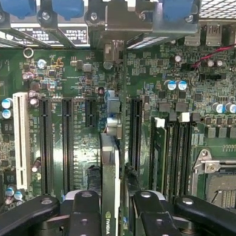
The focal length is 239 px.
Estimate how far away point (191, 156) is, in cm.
22.4
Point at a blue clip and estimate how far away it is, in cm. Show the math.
Location: (68, 1)
Opposite edges: (52, 4), (83, 4)
Size in pixels = 83 - 52 = 31 px
Actual size ≈ 1.2 cm
Distance = focal length · actual size / size in pixels = 239 · 1.2 / 31 = 9.3 cm
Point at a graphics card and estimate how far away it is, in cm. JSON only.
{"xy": [110, 177], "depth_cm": 13.9}
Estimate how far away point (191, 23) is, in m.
0.103
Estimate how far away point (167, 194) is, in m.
0.227
